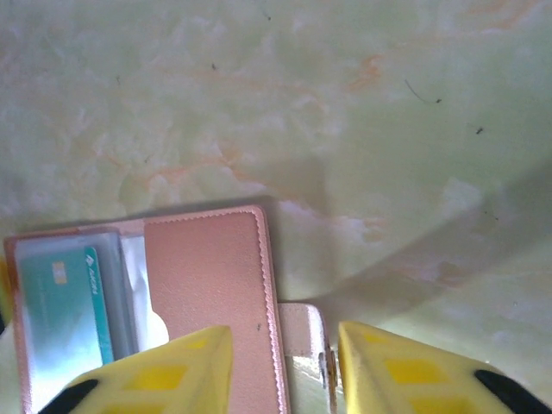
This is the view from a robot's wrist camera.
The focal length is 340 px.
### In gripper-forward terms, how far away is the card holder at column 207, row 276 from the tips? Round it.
Something like 0.05 m.

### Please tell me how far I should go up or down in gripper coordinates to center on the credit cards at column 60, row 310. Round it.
Shift 0.04 m down.

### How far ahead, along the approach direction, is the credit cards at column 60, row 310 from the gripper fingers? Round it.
Still 0.06 m.

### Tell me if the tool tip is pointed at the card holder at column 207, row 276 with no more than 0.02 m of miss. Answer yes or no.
no

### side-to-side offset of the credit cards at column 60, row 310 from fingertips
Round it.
Something like 0.11 m left.

